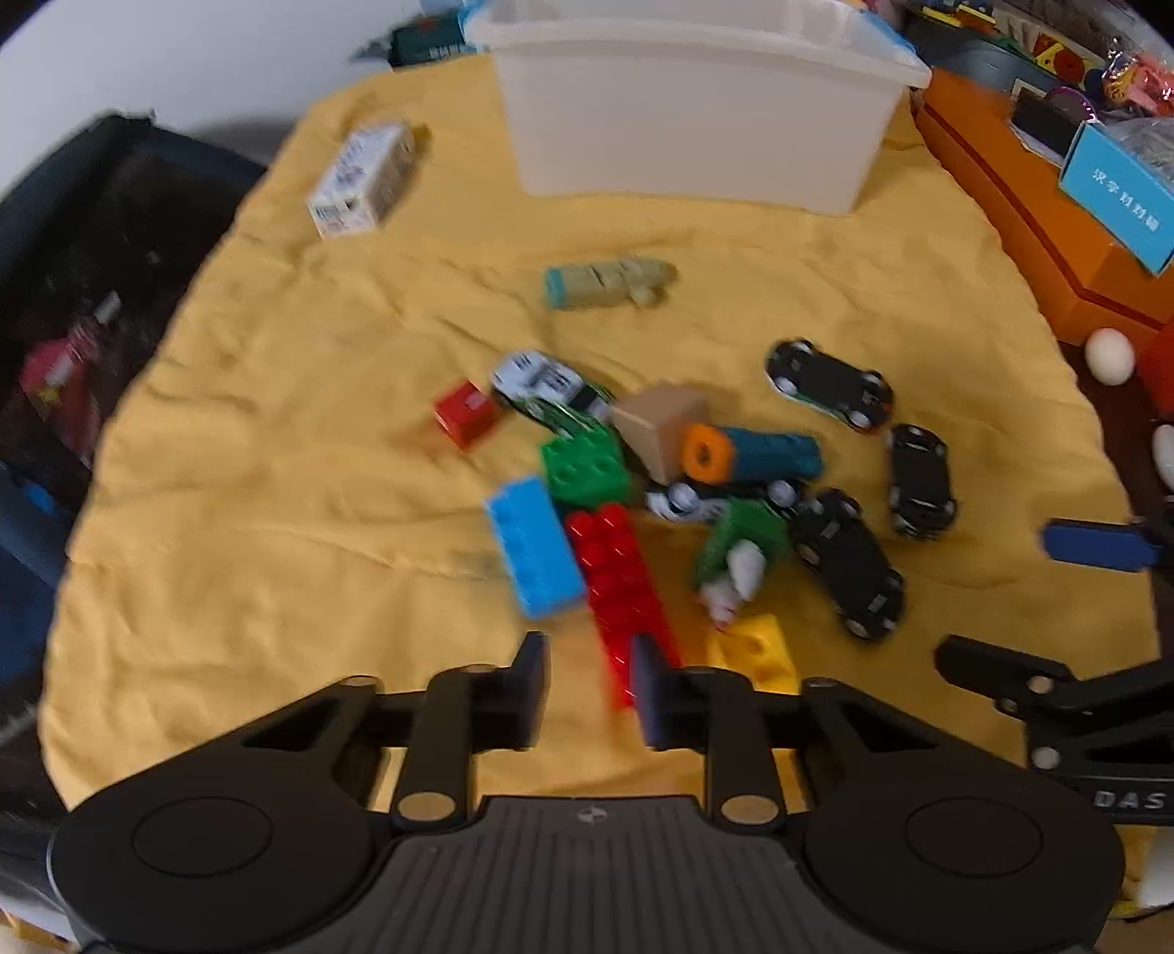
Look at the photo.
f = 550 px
Q: To drag a selection box from the center of the red brick at [624, 580] to the center of the pale green toy in top-origin pixel coordinates, would the y displacement be positive or negative?
A: negative
Q: If you cropped rows off the bottom of the photo one at a time, which of the pale green toy or the blue brick at [533, 555] would disappear first?
A: the blue brick
Q: If a crop mistakenly cut the white carton at [364, 180] out of the photo, which half was removed, right or left?
A: left
